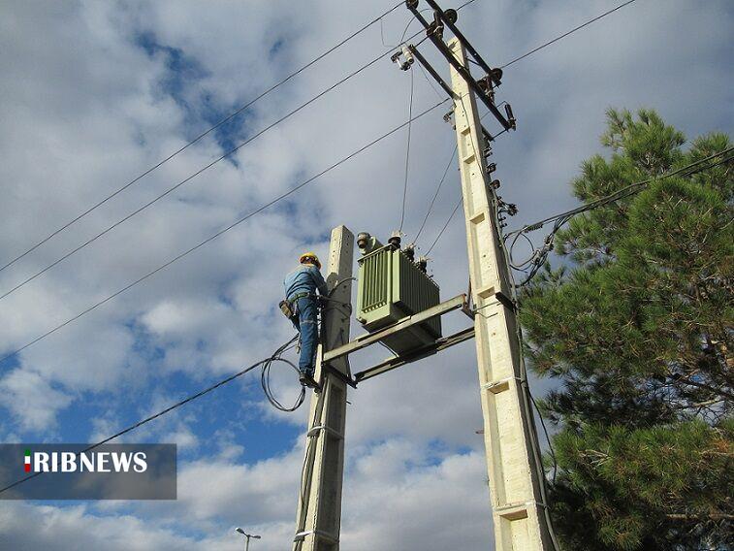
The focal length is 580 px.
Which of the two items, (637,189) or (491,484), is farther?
(637,189)

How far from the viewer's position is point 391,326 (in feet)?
19.7

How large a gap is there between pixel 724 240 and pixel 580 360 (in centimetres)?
169

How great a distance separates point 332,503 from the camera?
5695 mm

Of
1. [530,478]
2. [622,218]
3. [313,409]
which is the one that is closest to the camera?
[530,478]

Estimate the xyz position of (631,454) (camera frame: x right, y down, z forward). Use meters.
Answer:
(2.24, 1.52, 4.95)

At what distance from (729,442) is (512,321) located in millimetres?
1849

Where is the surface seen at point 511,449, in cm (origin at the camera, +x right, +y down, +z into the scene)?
(107, 129, 434)

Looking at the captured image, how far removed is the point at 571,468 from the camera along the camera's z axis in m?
5.51

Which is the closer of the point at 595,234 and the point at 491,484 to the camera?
the point at 491,484

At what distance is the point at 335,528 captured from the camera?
18.3 ft

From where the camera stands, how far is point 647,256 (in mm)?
5504

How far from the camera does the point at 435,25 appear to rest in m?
6.88

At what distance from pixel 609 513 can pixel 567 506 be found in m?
0.43

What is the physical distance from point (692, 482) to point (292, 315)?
431cm

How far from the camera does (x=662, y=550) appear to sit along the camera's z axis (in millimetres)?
5438

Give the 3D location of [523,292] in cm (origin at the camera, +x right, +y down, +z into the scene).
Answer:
(194, 21, 726)

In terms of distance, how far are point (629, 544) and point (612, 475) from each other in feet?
2.00

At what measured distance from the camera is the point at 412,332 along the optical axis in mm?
5930

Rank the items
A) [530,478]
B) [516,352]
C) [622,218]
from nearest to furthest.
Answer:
[530,478]
[516,352]
[622,218]

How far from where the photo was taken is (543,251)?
611 centimetres

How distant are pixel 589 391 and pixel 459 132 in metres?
3.26

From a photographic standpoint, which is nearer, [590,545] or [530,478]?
[530,478]
